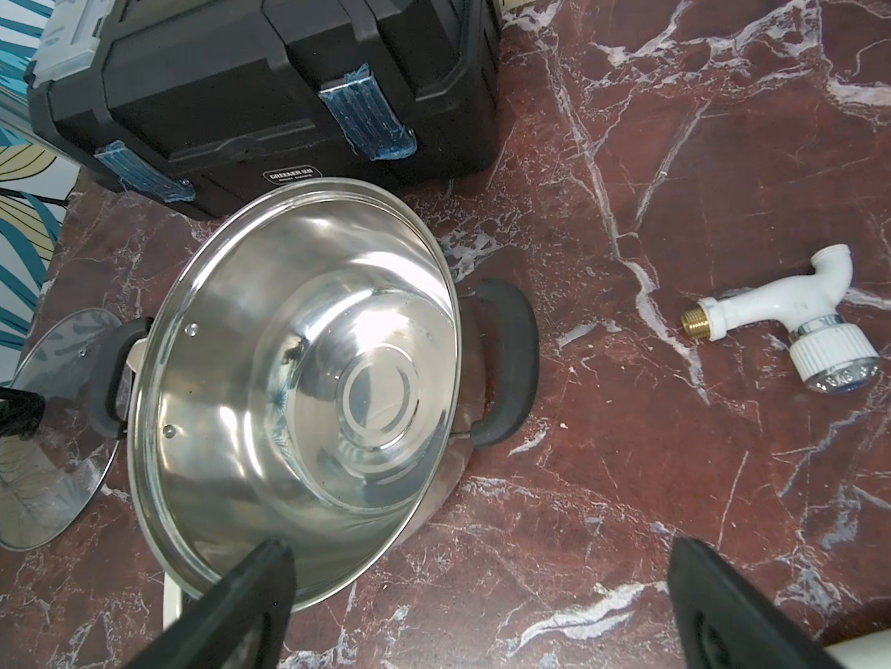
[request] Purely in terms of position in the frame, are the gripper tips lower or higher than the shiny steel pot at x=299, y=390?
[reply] lower
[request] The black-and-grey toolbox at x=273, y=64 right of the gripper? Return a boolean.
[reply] false
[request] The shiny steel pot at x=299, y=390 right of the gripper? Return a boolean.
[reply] false
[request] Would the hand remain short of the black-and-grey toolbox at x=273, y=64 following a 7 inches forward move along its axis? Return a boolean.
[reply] true
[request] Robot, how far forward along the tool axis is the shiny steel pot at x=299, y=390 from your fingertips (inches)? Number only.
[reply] 10.7
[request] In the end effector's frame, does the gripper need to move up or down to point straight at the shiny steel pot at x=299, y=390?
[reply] down
